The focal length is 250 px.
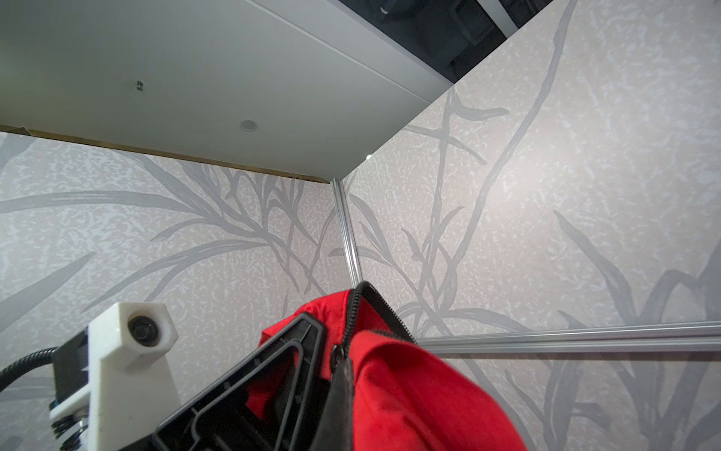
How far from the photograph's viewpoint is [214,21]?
1.38m

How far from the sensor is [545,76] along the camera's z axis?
0.48 m

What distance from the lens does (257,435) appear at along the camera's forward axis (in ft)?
0.40

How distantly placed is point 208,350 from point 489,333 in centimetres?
62.2

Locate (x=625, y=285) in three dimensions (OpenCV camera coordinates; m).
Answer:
(0.437, 0.085, 0.402)

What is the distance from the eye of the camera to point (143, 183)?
0.59 m

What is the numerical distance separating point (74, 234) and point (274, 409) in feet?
2.04

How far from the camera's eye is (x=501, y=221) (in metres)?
0.54

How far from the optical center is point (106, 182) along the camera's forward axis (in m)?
0.55

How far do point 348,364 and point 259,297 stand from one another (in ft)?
2.10

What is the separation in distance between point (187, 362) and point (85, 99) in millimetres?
2028

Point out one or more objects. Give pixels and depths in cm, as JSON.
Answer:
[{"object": "zipper", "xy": [365, 290], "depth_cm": 13.9}]

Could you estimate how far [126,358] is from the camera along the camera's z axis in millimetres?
132

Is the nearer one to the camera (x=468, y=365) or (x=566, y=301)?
(x=566, y=301)

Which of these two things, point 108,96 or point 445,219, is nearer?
point 445,219

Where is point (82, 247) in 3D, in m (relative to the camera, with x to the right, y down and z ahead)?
(-0.525, 0.035, 0.494)

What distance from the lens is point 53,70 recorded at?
1429 millimetres

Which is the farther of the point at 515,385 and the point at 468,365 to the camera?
the point at 468,365
